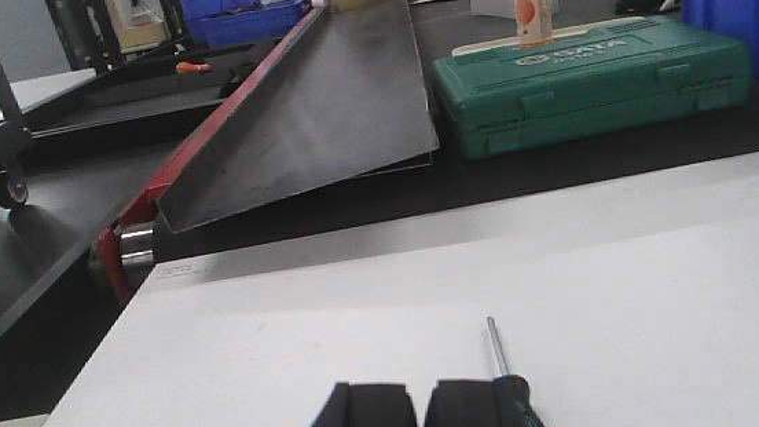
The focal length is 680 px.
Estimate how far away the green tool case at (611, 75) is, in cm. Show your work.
Physical size ≈ 34.0 cm
Endpoints: (446, 110), (747, 48)
Apparent size = sqrt((747 - 446)^2 + (110 - 48)^2) = 307 px
Distance = focal length * physical size / apparent size = 680 * 34.0 / 307 = 75.3 cm
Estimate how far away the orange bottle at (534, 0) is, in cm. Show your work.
Physical size ≈ 6.2 cm
Endpoints: (514, 1), (550, 0)
Apparent size = sqrt((550 - 514)^2 + (1 - 0)^2) = 36 px
Distance = focal length * physical size / apparent size = 680 * 6.2 / 36 = 117.1 cm
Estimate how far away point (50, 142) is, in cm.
160.0
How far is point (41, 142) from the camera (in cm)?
159.8
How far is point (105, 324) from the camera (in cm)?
80.6
